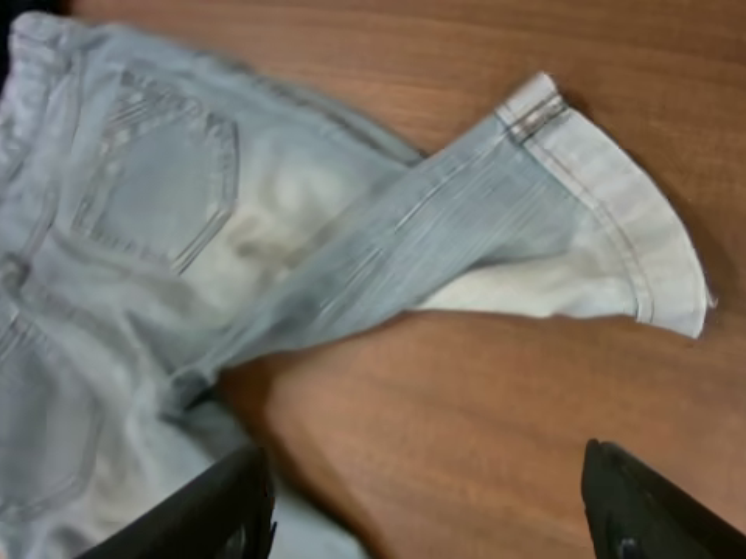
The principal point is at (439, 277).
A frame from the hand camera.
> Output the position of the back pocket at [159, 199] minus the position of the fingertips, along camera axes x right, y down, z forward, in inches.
(-8.1, -3.6, 10.7)
